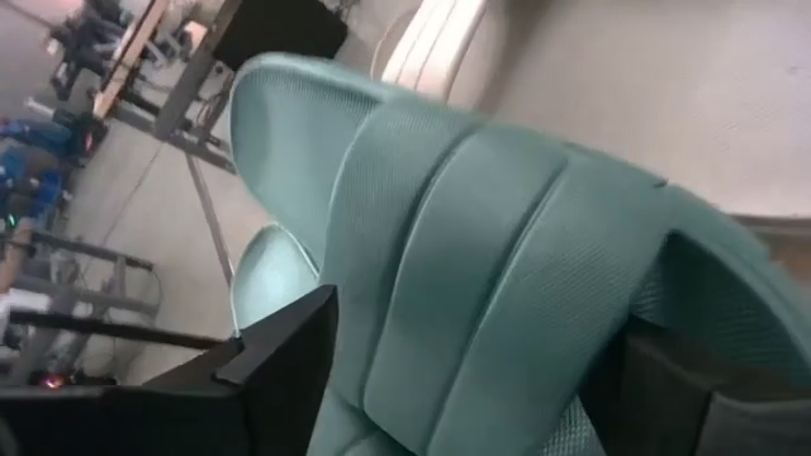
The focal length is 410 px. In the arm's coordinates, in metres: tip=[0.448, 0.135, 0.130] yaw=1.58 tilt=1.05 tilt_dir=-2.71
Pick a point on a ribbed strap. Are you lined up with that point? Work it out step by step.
Ribbed strap: pixel (508, 253)
Where the gripper would land if lowered vertically: (447, 302)
Offset right in the picture ≈ 0.024 m
Offset up in the picture ≈ 0.001 m
Picture right, in the arm's axes = (cos(yaw), sin(yaw)) = (cos(1.58), sin(1.58)) = (-0.009, 1.000)
Picture up, in the arm's axes = (-sin(yaw), cos(yaw)) = (-1.000, -0.009)
Move = offset right * picture right + offset up * picture up = 0.024 * (-0.009, 1.000) + 0.001 * (-1.000, -0.009) = (-0.001, 0.024) m
Target = tip + move = (0.448, 0.135) + (-0.001, 0.024) = (0.447, 0.159) m
Distance to move = sqrt((-0.001)^2 + 0.024^2) = 0.024 m
Lined up (within 0.02 m)? 0.024 >= 0.02, so no
